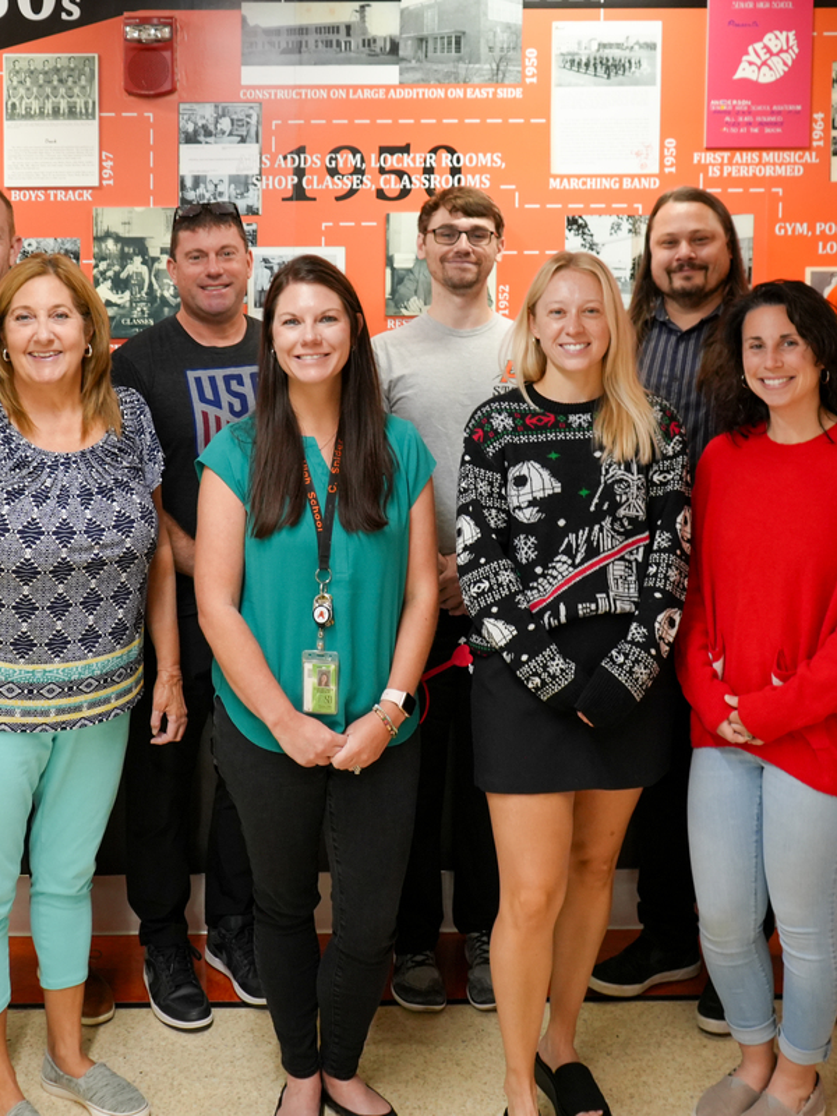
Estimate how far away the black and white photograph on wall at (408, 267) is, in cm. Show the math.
Opposite edges: (408, 212), (408, 317)
True size ~ 32.8 cm
Size in the image = 317 - 212 = 105 px
Focal length ~ 1060 px
Depth = focal length * true size / size in the image = 1060 * 32.8 / 105 = 331.1 cm
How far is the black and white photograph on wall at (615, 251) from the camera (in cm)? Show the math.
Opposite edges: (626, 215), (627, 307)
True size ~ 28.7 cm
Size in the image = sqrt((627 - 626)**2 + (307 - 215)**2) = 92 px
Depth = focal length * true size / size in the image = 1060 * 28.7 / 92 = 330.7 cm
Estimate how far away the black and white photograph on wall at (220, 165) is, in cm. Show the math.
Opposite edges: (242, 102), (242, 214)
True size ~ 34.0 cm
Size in the image = 214 - 102 = 112 px
Depth = focal length * true size / size in the image = 1060 * 34.0 / 112 = 321.8 cm
